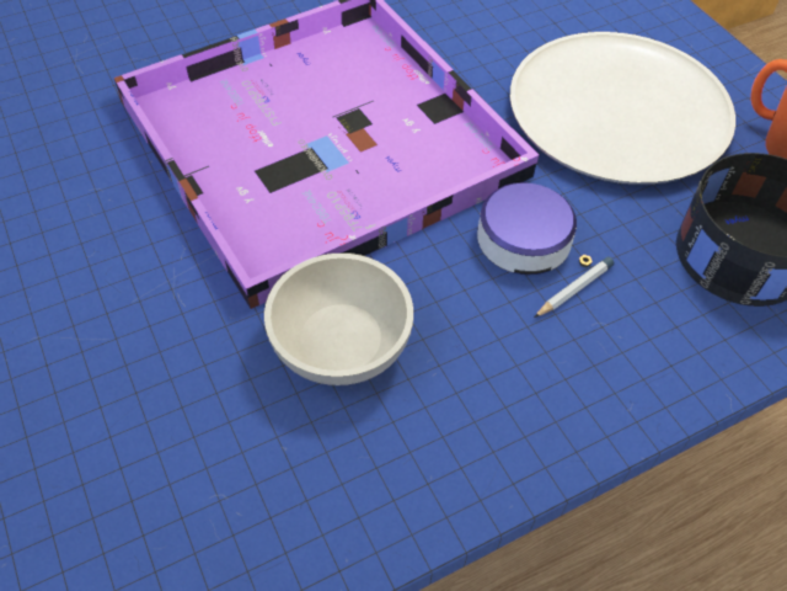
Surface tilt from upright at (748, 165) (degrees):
0
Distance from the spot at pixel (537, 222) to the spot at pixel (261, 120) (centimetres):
30.8
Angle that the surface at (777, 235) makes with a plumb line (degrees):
90
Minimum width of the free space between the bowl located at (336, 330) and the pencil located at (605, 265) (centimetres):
11.0
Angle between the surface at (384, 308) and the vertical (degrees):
44
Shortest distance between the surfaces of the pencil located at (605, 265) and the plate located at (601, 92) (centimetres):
8.7
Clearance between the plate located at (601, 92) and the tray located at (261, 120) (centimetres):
1.7
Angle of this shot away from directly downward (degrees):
36
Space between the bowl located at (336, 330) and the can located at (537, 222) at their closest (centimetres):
9.7
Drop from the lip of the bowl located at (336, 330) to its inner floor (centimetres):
3.7
